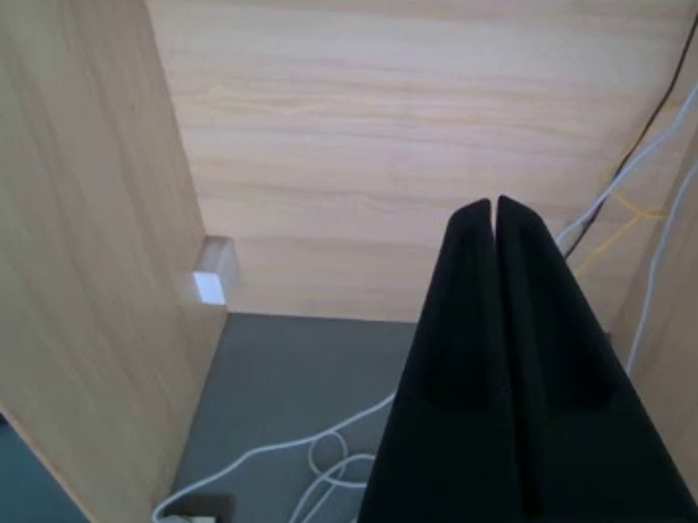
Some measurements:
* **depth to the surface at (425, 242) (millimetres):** 1067
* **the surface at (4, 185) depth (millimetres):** 621
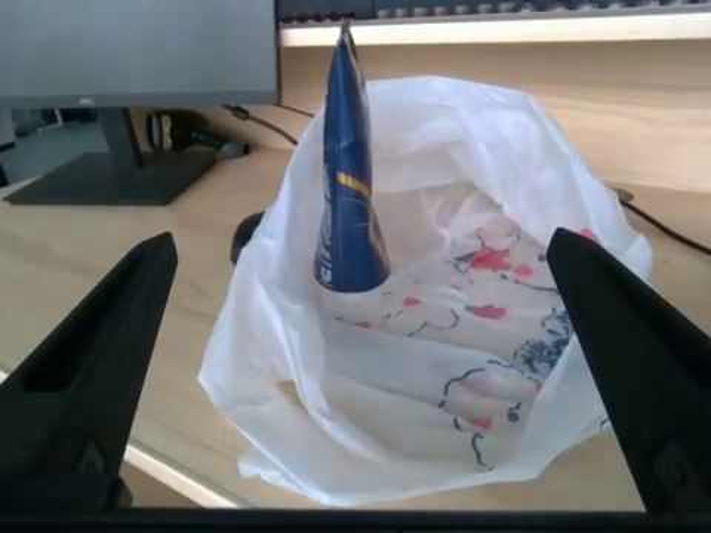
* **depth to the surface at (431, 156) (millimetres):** 438
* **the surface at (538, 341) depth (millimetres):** 329
